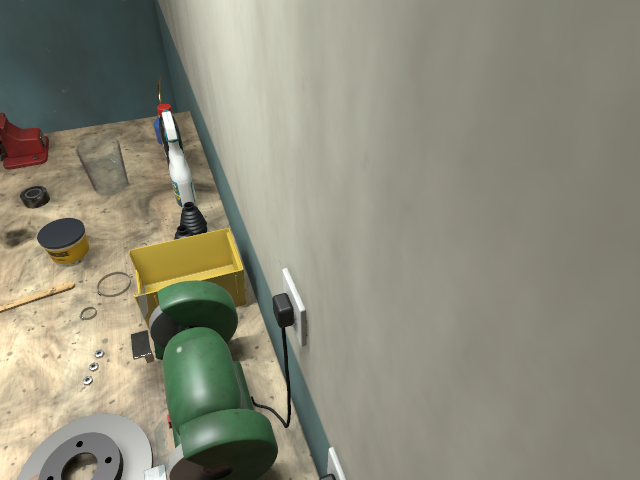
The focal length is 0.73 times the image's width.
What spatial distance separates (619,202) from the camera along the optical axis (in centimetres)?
14.6

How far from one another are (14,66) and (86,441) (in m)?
2.350

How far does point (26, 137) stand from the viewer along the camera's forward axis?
60.52 inches

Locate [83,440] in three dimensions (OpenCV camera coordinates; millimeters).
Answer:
(-427, 362, 850)

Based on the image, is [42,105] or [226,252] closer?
[226,252]

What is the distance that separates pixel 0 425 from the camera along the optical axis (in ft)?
2.972

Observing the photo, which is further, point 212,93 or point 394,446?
point 212,93

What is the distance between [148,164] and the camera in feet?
5.124

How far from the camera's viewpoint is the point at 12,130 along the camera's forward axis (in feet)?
5.016

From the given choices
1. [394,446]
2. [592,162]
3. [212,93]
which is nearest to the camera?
[592,162]

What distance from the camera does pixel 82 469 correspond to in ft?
2.783

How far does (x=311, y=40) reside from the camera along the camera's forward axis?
0.372 meters

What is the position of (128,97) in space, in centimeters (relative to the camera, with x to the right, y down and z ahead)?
(-111.9, -83.3, 275.2)

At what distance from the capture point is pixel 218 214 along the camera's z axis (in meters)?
1.377

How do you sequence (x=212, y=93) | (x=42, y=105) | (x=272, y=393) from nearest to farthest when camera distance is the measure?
1. (x=272, y=393)
2. (x=212, y=93)
3. (x=42, y=105)

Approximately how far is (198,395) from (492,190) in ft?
2.215

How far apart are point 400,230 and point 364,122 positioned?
76mm

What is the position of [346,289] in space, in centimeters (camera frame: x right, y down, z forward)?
(2.5, 4.6, 43.7)

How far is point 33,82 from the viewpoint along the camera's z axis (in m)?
2.527

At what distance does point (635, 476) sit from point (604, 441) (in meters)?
0.014

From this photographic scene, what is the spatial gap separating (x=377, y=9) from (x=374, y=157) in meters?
0.088

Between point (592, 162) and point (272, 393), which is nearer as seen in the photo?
point (592, 162)

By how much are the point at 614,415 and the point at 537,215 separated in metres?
0.076
